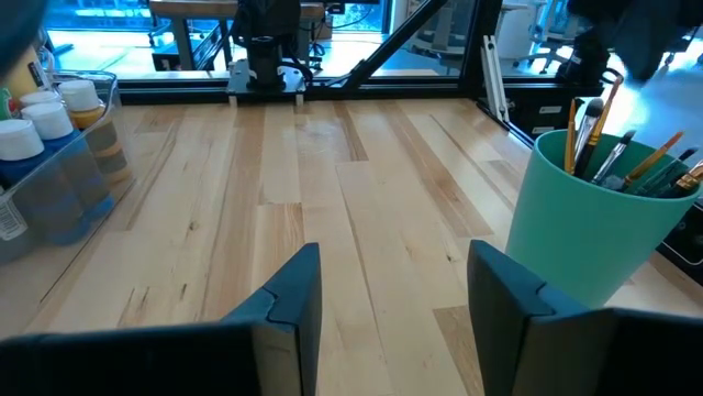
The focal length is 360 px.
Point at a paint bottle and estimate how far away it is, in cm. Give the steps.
Position in the image: (47, 114)
Edge pixels: (39, 104), (107, 213)
Span in the image = sqrt((107 - 39)**2 + (213 - 104)**2) = 128 px
Real span ~ 10.4 cm
Distance = focal length * real span / span in the image = 360 * 10.4 / 128 = 29.2 cm
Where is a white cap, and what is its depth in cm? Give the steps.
Position in the image: (20, 142)
Edge pixels: (21, 120), (21, 158)
Span in the image = 158 - 120 = 38 px
Real span ~ 2.8 cm
Distance = focal length * real span / span in the image = 360 * 2.8 / 38 = 26.5 cm
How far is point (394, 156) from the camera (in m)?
0.452
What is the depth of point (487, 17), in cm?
57.5
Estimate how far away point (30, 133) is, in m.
0.255
